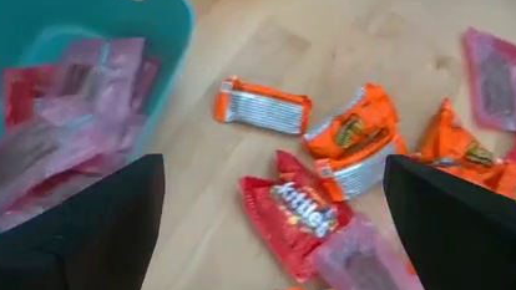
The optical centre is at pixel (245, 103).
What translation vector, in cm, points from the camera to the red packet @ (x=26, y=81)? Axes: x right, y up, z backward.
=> (-16.4, 1.6, -30.2)
